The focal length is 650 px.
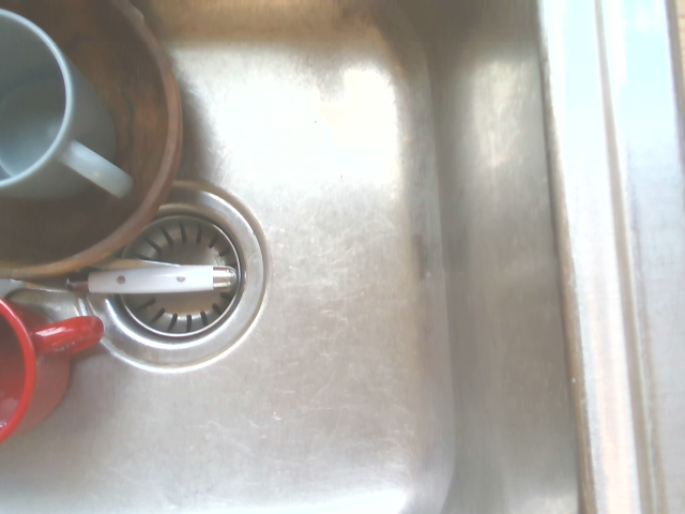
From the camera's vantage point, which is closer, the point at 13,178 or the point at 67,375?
the point at 13,178

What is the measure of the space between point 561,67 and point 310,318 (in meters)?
0.236

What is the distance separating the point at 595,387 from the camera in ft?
0.652

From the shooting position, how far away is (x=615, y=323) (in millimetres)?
198

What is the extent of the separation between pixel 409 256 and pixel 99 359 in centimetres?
20.2

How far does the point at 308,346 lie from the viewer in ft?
1.323

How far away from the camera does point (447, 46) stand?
1.190 ft

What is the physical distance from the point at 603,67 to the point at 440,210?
0.195 metres

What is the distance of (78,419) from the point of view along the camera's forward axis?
1.309ft

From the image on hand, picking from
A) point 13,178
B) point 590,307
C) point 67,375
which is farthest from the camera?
point 67,375

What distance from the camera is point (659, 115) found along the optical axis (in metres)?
0.201

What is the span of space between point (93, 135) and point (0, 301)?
98mm

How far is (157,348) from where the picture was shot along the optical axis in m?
0.406

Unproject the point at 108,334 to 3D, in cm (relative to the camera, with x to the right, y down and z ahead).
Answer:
(-14.6, 5.2, 40.5)

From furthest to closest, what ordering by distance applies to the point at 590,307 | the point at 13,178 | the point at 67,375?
the point at 67,375
the point at 13,178
the point at 590,307

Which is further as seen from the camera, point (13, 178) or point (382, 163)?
point (382, 163)

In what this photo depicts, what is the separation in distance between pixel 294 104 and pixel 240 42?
52 millimetres

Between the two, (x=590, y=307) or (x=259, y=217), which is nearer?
(x=590, y=307)

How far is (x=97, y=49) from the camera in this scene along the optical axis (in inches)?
15.40

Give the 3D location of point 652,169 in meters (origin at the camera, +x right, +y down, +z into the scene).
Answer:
(0.094, -0.025, 0.200)

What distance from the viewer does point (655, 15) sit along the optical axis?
8.21 inches

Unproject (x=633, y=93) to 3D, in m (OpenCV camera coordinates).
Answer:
(0.090, -0.049, 0.203)

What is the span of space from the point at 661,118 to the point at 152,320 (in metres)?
0.321
